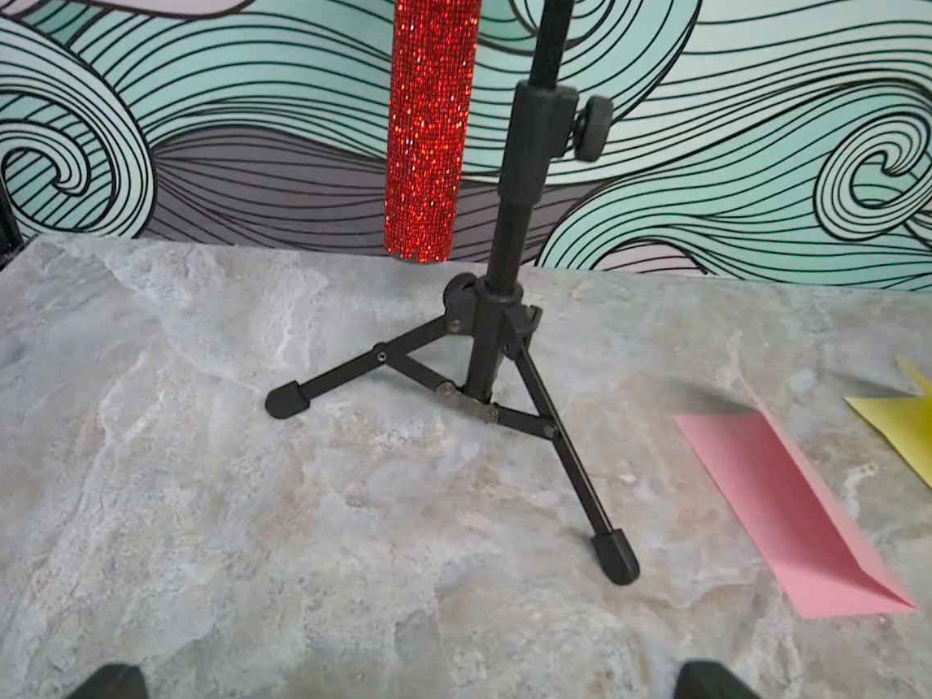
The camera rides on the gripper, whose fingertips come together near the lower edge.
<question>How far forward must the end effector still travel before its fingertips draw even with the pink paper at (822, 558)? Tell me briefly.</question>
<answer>13.6 centimetres.</answer>
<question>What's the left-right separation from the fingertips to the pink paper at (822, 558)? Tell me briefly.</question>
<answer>Roughly 19.9 centimetres to the right.</answer>
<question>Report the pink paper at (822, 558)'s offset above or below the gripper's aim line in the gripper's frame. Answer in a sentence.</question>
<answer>You'd move 10.3 centimetres down.</answer>
